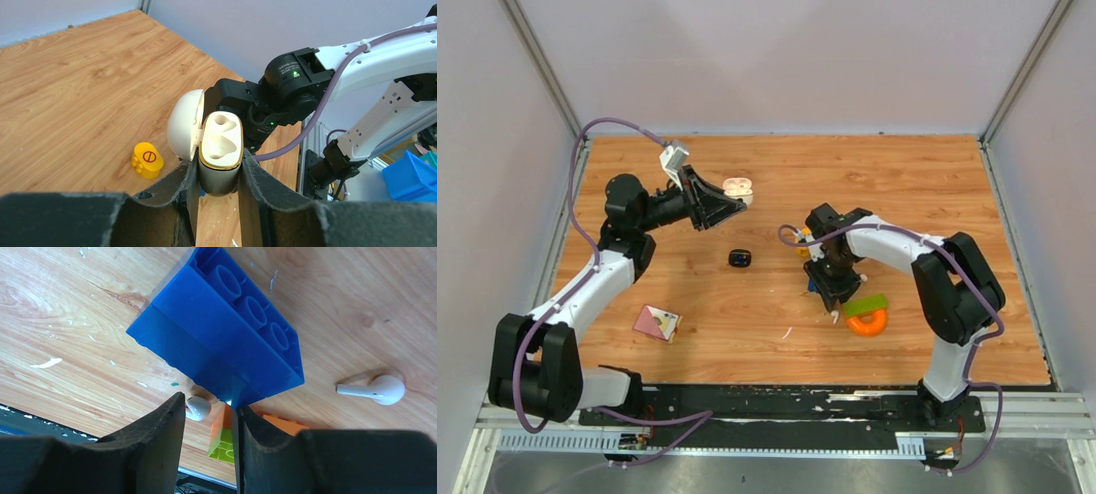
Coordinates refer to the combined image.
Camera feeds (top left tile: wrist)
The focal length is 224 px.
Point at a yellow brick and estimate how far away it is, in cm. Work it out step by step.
Pixel: (148, 159)
Edges: (135, 169), (158, 152)
Size in the image = sqrt((158 - 135)^2 + (169 - 152)^2) = 29 px
Actual size ≈ 5.0 cm
Depth = focal length * actual size / size in the image = 224 * 5.0 / 29 = 38.6 cm
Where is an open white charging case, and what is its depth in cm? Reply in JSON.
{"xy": [220, 154], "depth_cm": 11.2}
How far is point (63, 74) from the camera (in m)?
0.466
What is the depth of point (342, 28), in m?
0.666
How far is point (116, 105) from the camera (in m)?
0.478
